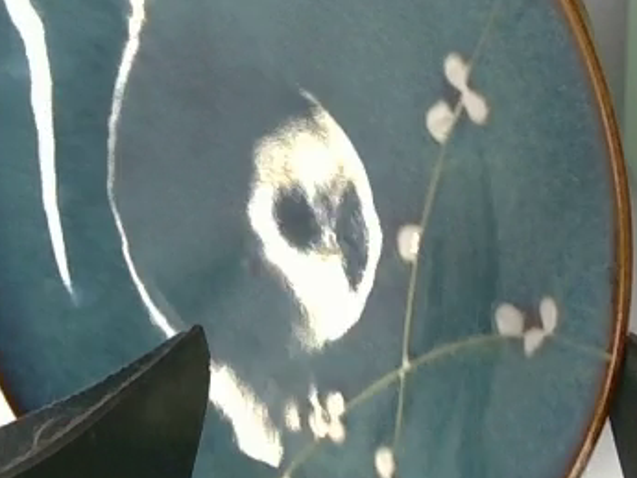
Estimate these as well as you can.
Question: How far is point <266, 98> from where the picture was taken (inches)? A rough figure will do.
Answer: 7 inches

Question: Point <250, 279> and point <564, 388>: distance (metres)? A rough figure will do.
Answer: 0.10 metres

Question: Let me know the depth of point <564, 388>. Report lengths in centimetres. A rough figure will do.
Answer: 14 centimetres

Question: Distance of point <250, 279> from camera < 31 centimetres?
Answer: yep

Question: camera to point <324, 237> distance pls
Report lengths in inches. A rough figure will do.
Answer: 7 inches

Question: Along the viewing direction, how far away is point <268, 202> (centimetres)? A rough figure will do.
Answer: 20 centimetres

